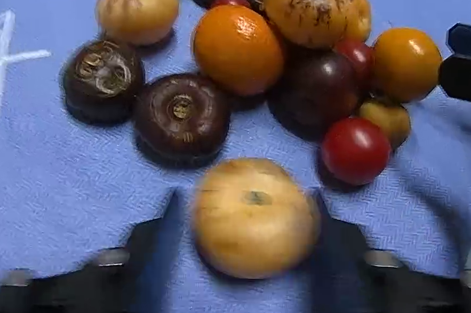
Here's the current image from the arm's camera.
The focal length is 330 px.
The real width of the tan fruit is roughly 4 cm.
